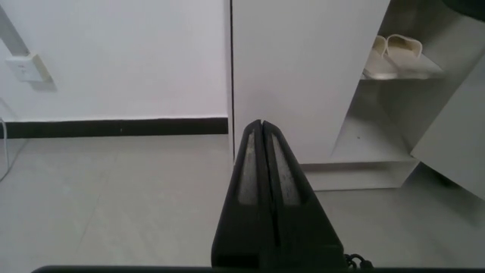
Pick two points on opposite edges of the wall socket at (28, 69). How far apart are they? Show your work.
Actual size: about 8.1 cm
Opposite edges: (26, 56), (30, 81)
Apparent size = sqrt((30 - 26)^2 + (81 - 56)^2) = 25 px
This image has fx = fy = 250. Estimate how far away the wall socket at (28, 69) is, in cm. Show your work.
Depth = focal length * actual size / apparent size = 250 * 8.1 / 25 = 81.0 cm
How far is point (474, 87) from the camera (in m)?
0.548
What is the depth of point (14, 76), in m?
0.809
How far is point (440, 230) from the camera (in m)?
0.745
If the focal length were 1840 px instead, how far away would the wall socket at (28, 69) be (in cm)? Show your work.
Depth = focal length * actual size / apparent size = 1840 * 8.1 / 25 = 596.2 cm
